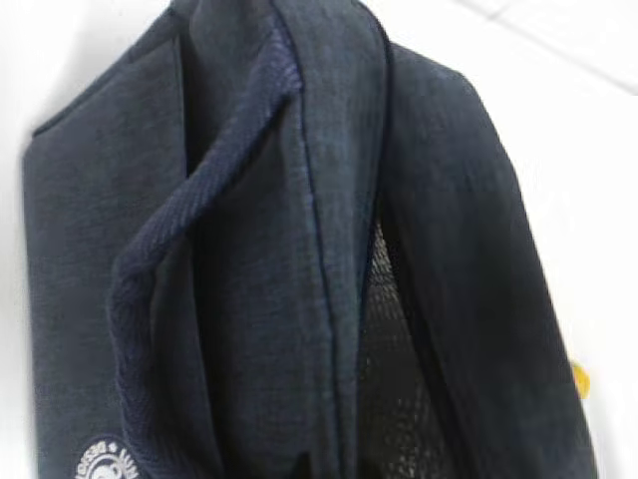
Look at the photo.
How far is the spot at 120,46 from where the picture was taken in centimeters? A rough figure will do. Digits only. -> 33
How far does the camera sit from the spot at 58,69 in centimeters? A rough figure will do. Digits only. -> 30
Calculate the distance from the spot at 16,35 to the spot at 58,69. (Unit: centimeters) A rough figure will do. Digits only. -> 3
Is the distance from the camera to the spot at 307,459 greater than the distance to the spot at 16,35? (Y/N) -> N
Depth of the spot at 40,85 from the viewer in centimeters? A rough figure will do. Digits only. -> 29
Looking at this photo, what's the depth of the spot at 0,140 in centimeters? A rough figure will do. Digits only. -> 28
